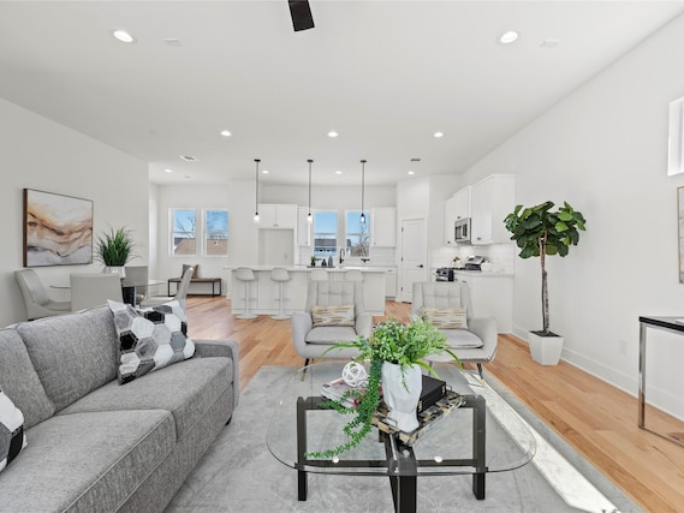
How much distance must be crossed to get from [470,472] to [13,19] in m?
4.46

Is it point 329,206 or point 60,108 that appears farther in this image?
point 329,206

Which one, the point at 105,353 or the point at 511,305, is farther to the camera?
the point at 511,305

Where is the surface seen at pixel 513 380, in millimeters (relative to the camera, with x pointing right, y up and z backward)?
(1683, -1210, -3334)

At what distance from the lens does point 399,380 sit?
1.47 m

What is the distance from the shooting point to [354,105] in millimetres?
4291

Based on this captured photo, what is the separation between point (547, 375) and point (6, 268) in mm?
6571

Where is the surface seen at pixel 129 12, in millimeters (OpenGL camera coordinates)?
(-1651, 1897, -2726)

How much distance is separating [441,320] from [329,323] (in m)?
1.15

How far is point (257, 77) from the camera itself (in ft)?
12.1

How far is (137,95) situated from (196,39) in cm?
163

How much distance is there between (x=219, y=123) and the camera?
16.4ft

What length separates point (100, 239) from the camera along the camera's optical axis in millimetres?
5569

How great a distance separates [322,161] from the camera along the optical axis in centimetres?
696

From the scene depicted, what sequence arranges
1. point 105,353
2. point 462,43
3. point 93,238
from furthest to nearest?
point 93,238 > point 462,43 > point 105,353

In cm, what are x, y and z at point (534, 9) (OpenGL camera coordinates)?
(143, 184, -254)

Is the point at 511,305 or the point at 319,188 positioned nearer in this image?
the point at 511,305

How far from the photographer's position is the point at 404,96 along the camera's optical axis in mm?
4039

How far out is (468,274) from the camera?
5.56m

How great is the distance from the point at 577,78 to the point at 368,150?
327 cm

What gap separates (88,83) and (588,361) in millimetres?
6213

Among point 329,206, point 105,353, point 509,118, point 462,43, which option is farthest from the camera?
point 329,206

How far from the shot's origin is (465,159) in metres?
6.55
